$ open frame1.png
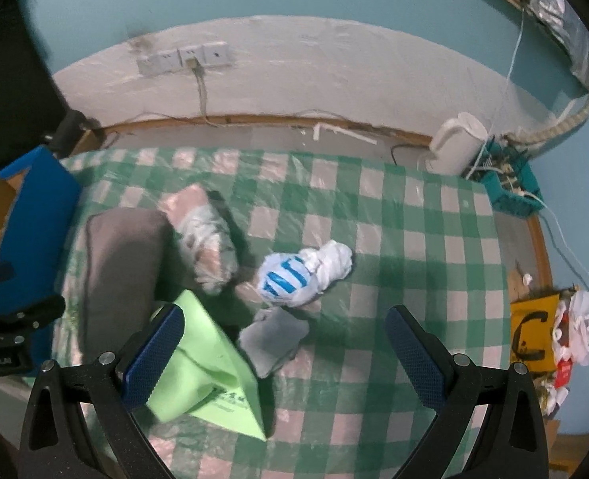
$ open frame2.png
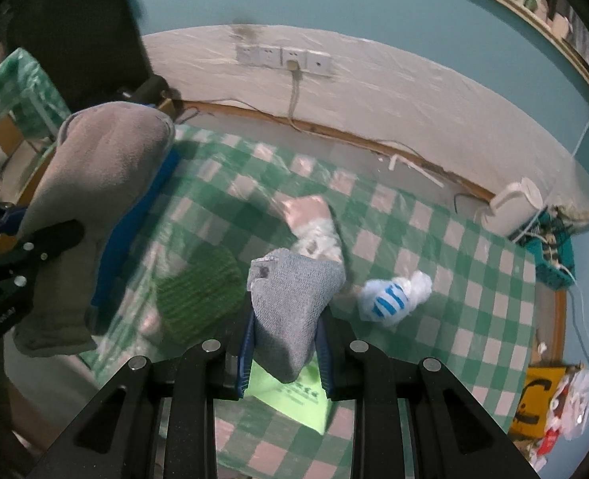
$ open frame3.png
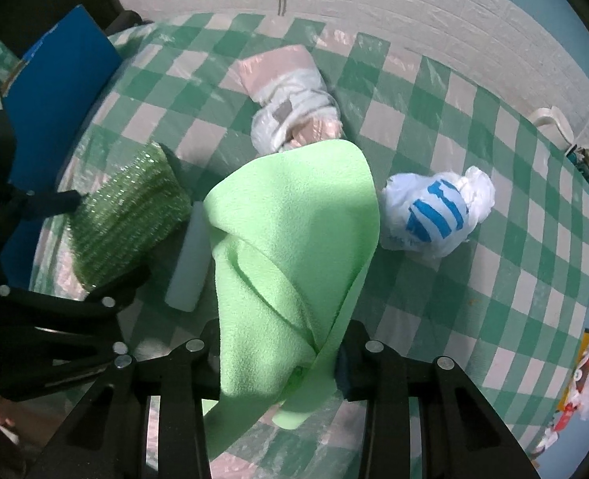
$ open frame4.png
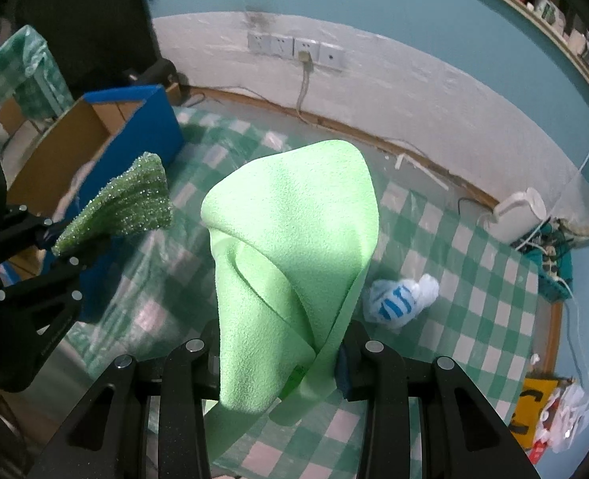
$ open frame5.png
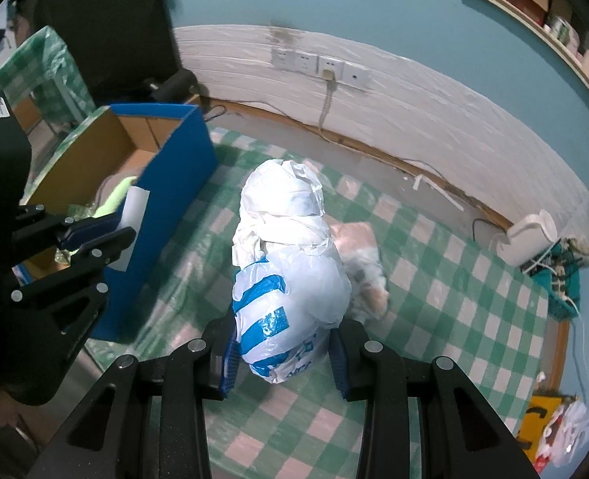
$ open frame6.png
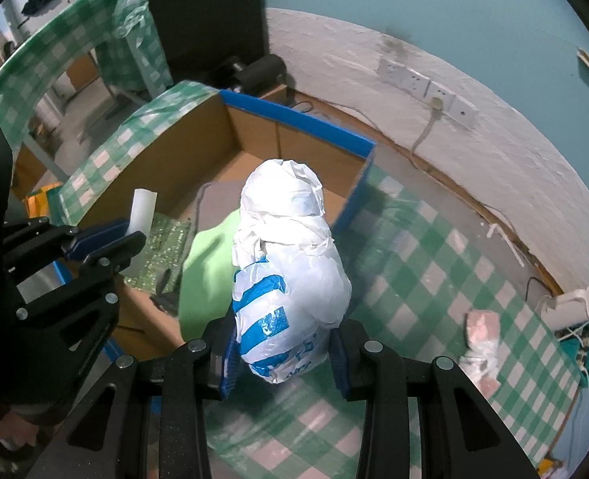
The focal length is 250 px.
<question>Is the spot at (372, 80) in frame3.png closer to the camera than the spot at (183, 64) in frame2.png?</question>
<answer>yes</answer>
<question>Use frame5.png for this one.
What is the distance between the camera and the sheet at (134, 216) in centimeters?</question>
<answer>16.5 centimetres</answer>
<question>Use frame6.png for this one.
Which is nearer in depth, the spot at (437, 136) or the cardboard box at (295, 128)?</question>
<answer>the cardboard box at (295, 128)</answer>
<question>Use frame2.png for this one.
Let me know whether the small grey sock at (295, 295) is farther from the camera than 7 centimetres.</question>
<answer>yes</answer>
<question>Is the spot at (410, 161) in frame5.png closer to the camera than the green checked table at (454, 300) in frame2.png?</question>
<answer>no</answer>
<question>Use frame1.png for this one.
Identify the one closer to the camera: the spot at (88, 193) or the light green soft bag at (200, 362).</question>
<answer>the light green soft bag at (200, 362)</answer>
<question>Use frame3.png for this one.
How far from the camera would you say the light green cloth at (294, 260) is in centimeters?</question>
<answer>7.8 centimetres</answer>
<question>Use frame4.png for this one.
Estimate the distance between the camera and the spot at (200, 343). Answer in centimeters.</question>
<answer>7.6 centimetres</answer>
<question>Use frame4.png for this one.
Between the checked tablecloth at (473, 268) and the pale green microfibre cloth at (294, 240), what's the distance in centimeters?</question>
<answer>32.6 centimetres</answer>
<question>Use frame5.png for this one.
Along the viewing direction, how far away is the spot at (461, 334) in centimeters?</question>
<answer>26.2 centimetres</answer>
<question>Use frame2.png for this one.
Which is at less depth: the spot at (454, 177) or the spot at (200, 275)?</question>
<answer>the spot at (200, 275)</answer>
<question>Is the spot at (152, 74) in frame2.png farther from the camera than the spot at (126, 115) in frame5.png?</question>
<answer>yes</answer>
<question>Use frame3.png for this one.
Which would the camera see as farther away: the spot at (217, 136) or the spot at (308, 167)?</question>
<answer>the spot at (217, 136)</answer>
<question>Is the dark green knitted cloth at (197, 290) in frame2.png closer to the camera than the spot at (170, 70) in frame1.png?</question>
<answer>yes</answer>
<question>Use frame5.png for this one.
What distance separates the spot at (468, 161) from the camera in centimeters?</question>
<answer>66.4 centimetres</answer>
